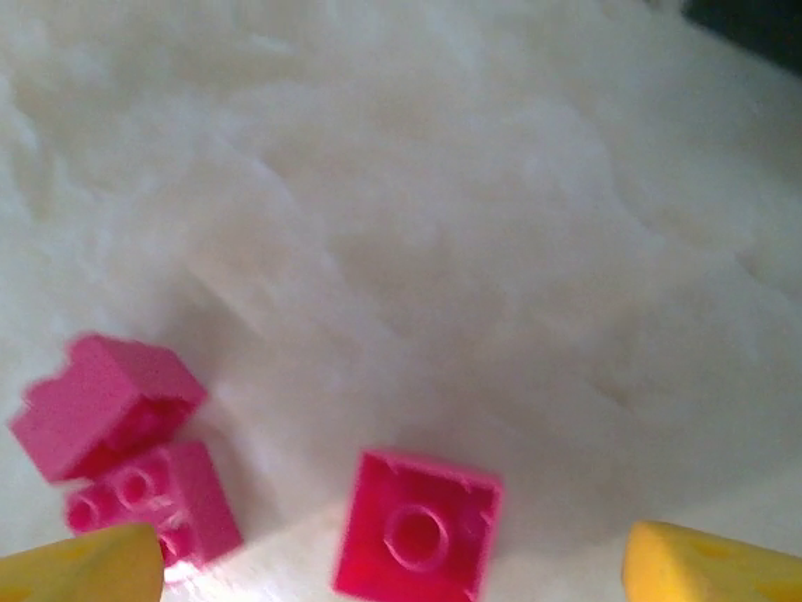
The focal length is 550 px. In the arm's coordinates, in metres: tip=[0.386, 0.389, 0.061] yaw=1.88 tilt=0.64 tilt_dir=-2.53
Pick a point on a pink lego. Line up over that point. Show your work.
Pink lego: at (417, 557)
Going straight down, the gripper lands at: (426, 518)
Offset right in the image ≈ -0.001 m
Offset up in the image ≈ -0.008 m
Image right, in the arm's axes = (cos(yaw), sin(yaw)) = (cos(1.88), sin(1.88)) = (-0.304, 0.953)
Image up, in the arm's axes = (-sin(yaw), cos(yaw)) = (-0.953, -0.304)
Move = offset right × image right + offset up × image up = -0.001 × (-0.304, 0.953) + (-0.008) × (-0.953, -0.304) = (0.008, 0.001) m
Goal = tip + move = (0.386, 0.389) + (0.008, 0.001) = (0.394, 0.390) m
Distance to move = √(0.008² + 0.001²) = 0.008 m
Lined up before moving (within 0.02 m)? 0.008 < 0.02, so yes
